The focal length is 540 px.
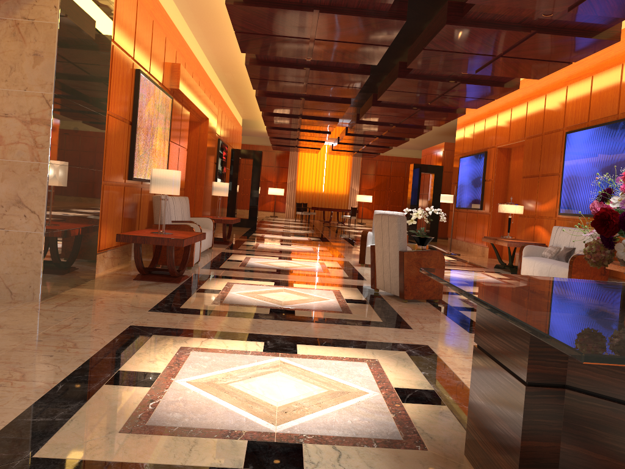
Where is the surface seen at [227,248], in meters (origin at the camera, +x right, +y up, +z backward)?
(-1.62, -0.69, -10.34)

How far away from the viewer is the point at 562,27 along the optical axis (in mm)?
6544

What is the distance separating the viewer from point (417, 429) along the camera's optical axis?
8.51ft

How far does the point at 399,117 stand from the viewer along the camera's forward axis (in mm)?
13534

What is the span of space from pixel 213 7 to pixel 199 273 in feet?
15.7

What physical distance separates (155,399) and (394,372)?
1504mm

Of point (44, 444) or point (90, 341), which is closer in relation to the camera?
point (44, 444)

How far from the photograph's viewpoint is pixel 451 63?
26.8ft

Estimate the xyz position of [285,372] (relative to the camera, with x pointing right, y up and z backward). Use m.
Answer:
(-0.16, -0.97, -3.30)

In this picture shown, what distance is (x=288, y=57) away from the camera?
8.56 m

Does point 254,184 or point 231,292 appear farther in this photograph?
point 254,184

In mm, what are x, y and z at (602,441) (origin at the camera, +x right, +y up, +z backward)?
(945, -744, -1764)

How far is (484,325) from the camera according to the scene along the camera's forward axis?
2.25 metres

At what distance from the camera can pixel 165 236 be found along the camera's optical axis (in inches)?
232

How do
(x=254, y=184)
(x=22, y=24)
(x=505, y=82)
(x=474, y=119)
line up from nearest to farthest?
(x=22, y=24) → (x=505, y=82) → (x=474, y=119) → (x=254, y=184)

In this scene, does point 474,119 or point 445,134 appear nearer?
point 474,119

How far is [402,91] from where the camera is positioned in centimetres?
1051

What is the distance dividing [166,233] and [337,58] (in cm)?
403

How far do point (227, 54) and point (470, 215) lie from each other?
24.1ft

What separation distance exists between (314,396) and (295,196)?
85.3ft

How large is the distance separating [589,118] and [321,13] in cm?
507

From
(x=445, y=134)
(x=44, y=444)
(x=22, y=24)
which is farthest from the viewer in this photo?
(x=445, y=134)

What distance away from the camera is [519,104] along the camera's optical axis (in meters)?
11.7
